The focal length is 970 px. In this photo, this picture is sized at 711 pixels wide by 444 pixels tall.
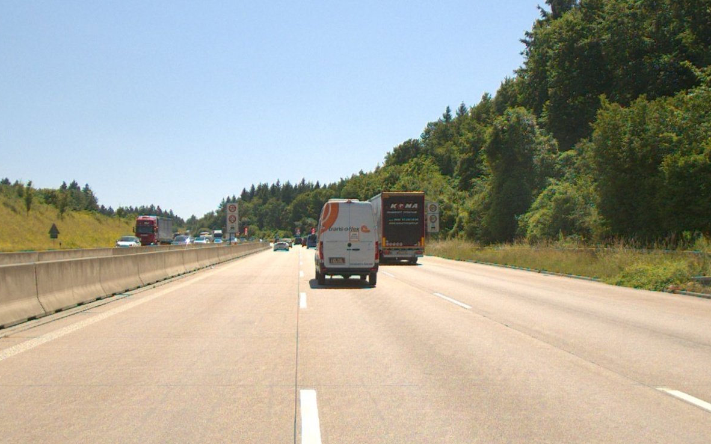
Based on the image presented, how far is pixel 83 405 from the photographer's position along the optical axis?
28.7ft

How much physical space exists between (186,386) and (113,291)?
55.1 ft

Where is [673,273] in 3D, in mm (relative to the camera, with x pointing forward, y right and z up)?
(29526, 9652, -1486)

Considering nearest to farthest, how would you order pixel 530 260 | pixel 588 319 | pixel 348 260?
pixel 588 319
pixel 348 260
pixel 530 260

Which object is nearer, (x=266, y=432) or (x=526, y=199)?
(x=266, y=432)

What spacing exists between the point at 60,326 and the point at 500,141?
6027cm

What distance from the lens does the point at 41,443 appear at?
7192 mm

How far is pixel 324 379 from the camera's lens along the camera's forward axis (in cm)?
1044

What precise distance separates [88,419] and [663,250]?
32.9 metres

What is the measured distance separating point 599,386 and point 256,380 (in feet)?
11.8

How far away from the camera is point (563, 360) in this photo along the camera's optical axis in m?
12.2

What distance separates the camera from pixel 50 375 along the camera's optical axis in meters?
10.7

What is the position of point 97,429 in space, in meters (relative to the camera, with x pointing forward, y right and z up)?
(7.57, -2.02, -1.55)

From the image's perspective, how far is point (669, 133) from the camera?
3997cm

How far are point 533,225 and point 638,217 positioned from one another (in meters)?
19.7

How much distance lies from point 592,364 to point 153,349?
582 centimetres

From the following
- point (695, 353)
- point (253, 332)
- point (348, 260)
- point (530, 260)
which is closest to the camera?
point (695, 353)

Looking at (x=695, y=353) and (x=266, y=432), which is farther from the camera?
(x=695, y=353)

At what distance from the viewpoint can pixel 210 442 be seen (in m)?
7.16

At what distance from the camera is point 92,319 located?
18066 mm

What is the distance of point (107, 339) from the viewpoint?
47.4ft

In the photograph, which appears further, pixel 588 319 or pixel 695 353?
pixel 588 319

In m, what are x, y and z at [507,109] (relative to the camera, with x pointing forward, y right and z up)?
(74.83, 11.73, 8.27)
